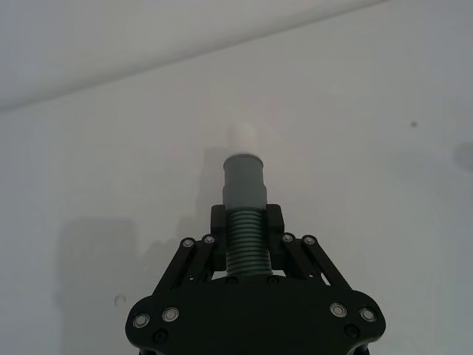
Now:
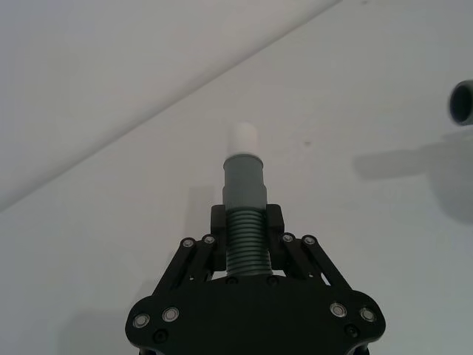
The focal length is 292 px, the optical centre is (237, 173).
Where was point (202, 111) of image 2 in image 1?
[275, 44]
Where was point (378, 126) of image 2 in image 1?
out of view
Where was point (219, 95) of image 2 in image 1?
[298, 31]
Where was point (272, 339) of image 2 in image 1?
on the gripper
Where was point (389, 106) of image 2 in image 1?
out of view
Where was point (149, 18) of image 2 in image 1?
out of view
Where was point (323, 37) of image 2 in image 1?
out of view
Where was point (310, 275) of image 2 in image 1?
on the gripper
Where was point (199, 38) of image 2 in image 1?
out of view
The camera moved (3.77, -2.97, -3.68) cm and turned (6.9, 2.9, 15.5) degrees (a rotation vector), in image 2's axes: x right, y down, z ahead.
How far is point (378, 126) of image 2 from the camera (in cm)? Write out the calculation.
Same point in image 1: out of view, so can't triangulate
Depth ~ 31.2 cm
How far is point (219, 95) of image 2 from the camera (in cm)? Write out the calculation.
Same point in image 1: (298, 31)
Lens distortion: small
With the camera's turn undone = (298, 31) rotated by (-6.9, -2.9, -15.5) degrees = (247, 64)
Parallax in y = 64 - 95 = -31 px
Pixels from centre = 64 - 173 = -109 px
Depth = (focal length * move down - pixels from centre * move ahead) / parallax = (292 * (-2.97) - (-109) * (-3.68)) / (-31) = (-867.24 - 401.12) / (-31) = -1268.36 / (-31) = 40.9 cm
